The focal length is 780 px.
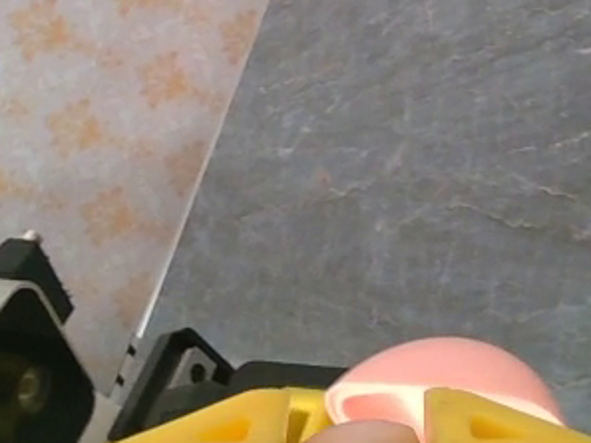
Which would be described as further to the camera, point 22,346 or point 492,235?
point 492,235

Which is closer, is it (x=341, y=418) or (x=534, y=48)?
(x=341, y=418)

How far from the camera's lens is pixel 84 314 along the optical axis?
78.1 cm

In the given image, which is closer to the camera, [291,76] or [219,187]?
[291,76]

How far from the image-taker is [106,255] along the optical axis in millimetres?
776

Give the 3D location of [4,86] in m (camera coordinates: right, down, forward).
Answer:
(-0.250, -0.118, 0.683)

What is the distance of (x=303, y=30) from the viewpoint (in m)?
0.639

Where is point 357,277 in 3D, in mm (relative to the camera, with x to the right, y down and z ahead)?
(41, 35, 509)

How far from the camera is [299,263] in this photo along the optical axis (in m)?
0.562

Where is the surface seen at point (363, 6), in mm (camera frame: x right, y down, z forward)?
(52, -164, 580)

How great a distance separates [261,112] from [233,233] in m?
0.105

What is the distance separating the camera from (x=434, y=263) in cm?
45.7

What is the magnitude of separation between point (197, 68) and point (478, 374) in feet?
2.190

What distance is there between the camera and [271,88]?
65.7 centimetres

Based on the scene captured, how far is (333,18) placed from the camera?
60.8 cm

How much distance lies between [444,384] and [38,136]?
0.633 metres

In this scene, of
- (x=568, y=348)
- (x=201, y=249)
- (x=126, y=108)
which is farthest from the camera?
(x=126, y=108)

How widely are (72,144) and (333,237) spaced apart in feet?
1.011

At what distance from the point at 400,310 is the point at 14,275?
33.0cm

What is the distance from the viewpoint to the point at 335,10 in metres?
0.609

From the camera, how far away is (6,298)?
14.7 centimetres

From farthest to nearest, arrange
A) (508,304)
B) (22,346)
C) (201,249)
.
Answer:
(201,249), (508,304), (22,346)

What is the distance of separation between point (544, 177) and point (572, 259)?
4.9 cm
